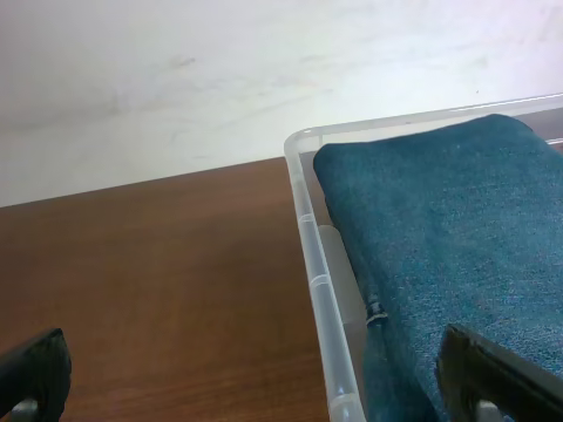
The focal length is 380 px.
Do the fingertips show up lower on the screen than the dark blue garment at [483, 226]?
Yes.
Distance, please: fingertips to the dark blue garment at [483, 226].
16.6 centimeters.
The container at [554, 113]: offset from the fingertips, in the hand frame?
Right: 24.4 centimeters; up: 0.9 centimeters; forward: 24.4 centimeters.
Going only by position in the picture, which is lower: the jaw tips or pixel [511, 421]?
Pixel [511, 421].
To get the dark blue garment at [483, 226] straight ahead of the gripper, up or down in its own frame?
Down.
